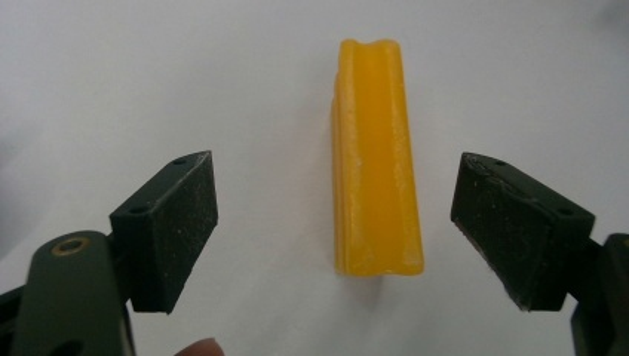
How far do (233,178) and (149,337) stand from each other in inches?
3.99

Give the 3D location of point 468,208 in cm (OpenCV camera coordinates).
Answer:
(4.6, 0.9, 9.7)

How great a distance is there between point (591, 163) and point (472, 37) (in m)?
0.118

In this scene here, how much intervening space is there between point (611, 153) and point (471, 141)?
0.095 m

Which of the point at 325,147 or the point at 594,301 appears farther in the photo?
the point at 325,147

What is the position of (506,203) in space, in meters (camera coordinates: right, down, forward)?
(0.049, 0.007, 0.081)

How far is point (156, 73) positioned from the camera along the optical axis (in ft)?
0.743

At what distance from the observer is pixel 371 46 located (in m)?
0.160

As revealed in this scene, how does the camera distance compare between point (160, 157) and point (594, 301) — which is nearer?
point (594, 301)

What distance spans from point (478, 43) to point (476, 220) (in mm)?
195

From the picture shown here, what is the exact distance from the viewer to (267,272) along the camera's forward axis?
0.190 meters

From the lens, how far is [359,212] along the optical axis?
133 mm

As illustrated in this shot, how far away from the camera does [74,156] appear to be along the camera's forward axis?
0.683 ft

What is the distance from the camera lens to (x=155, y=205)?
0.073m

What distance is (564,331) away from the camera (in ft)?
0.599

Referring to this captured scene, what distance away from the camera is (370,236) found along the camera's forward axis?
131 mm

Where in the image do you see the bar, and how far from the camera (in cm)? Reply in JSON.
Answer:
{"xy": [377, 162], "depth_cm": 14.0}

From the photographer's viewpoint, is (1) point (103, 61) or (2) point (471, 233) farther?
(1) point (103, 61)
